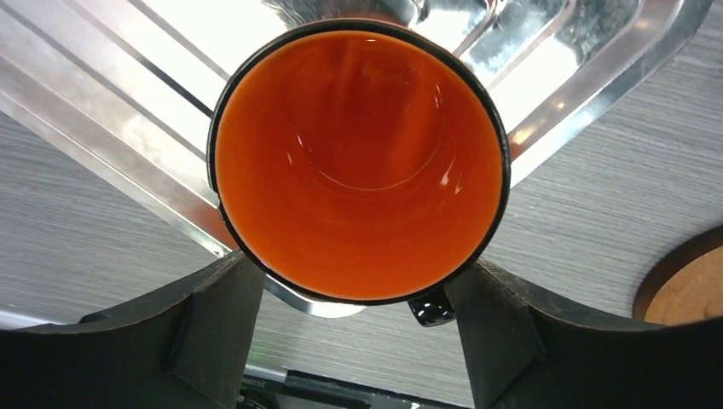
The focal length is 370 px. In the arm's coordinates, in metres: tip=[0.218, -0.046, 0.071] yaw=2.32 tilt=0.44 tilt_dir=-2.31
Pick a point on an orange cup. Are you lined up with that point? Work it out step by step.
Orange cup: pixel (358, 161)
Spot straight below the gripper: (355, 251)
Error right in the image ≈ -0.001 m
Error up in the image ≈ 0.021 m
Image right, in the arm's axes = (cos(yaw), sin(yaw)) = (cos(2.32), sin(2.32)) = (-0.681, 0.732)
Image up, in the arm's axes = (-sin(yaw), cos(yaw)) = (-0.732, -0.681)
Move = error right × image right + error up × image up = -0.001 × (-0.681, 0.732) + 0.021 × (-0.732, -0.681) = (-0.015, -0.015) m
New position = tip + move = (0.218, -0.046) + (-0.015, -0.015) = (0.203, -0.061) m
Distance to move = √((-0.015)² + (-0.015)²) = 0.021 m
Lined up (within 0.02 m)? 0.021 ≥ 0.02, so no
